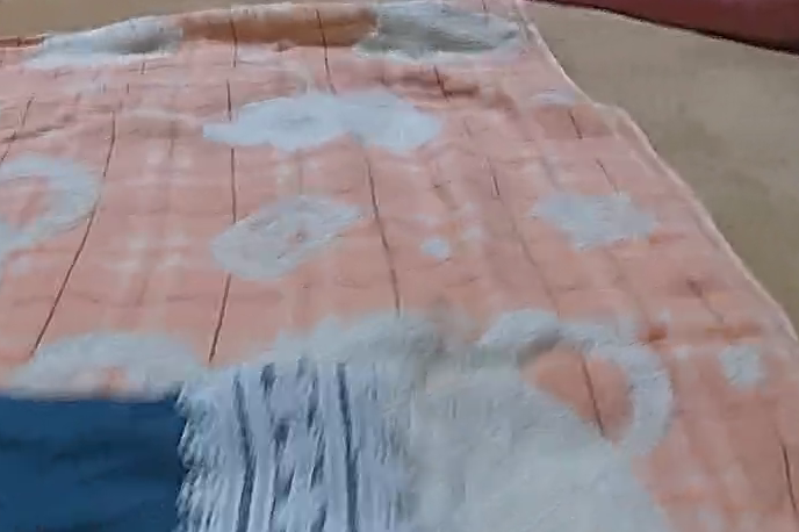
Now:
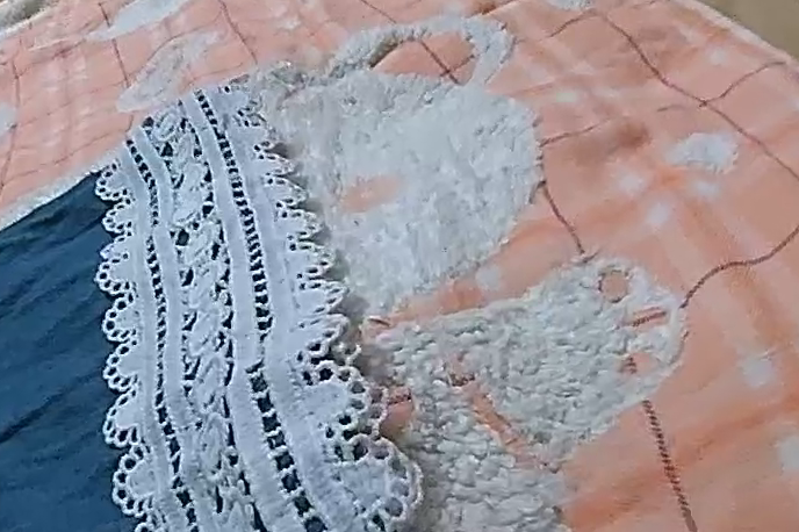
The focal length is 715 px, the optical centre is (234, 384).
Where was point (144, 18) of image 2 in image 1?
[274, 133]
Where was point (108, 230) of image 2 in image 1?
[179, 511]
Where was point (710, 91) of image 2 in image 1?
out of view
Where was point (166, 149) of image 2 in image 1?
[278, 430]
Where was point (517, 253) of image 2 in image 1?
out of view
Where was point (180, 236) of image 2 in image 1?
out of view
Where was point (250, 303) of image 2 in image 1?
out of view
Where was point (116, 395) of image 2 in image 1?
out of view
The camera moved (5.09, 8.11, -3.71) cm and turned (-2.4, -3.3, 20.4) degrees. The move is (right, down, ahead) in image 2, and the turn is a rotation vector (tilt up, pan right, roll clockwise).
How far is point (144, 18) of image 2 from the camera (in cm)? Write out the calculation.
Same point in image 1: (274, 133)
Lens distortion: too large to triangulate
Depth: about 43.9 cm
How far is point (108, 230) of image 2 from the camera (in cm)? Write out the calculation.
Same point in image 1: (179, 511)
Lens distortion: small
Without the rotation = (179, 511) rotated by (2.4, 3.3, -20.4) degrees = (262, 485)
Disparity in y = 485 - 230 = 255 px
Pixels from centre = 485 - 384 = 101 px
Depth = (focal length * move down - pixels from centre * move ahead) / disparity = (715 * 8.11 - 101 * (-3.71)) / 255 = (5798.65 - (-374.71)) / 255 = 6173.36 / 255 = 24.2 cm
